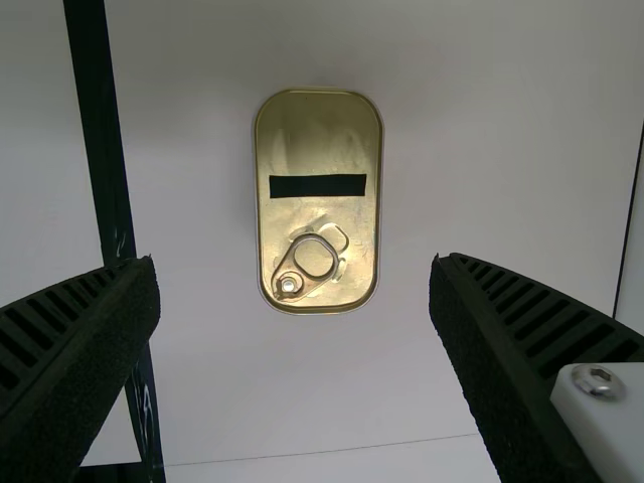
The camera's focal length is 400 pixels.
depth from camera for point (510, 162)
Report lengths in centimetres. approximately 23.2cm
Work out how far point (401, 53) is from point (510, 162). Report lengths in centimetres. approximately 9.0cm
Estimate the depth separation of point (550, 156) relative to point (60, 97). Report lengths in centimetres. approximately 3.7cm
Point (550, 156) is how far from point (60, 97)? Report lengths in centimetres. approximately 27.1cm
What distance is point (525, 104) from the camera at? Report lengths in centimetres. approximately 22.5cm
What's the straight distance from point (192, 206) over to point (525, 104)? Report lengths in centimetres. approximately 19.7cm
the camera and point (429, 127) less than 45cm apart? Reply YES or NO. YES
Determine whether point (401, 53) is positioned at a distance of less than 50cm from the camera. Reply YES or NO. YES
